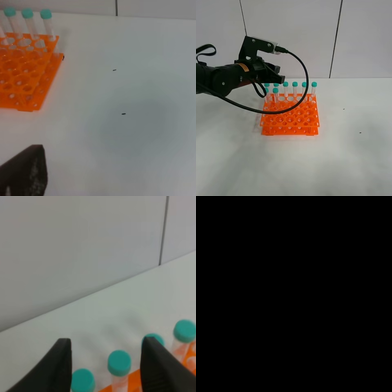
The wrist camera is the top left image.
how far is the rack located at (24, 78) off the gripper centerline, left or right? [cm] Tell me briefly. Answer: Roughly 19.6 cm left for the rack located at (24, 78).
Depth estimate for the rack located at (24, 78), please. [cm] Tell me briefly. Answer: About 45.5 cm.
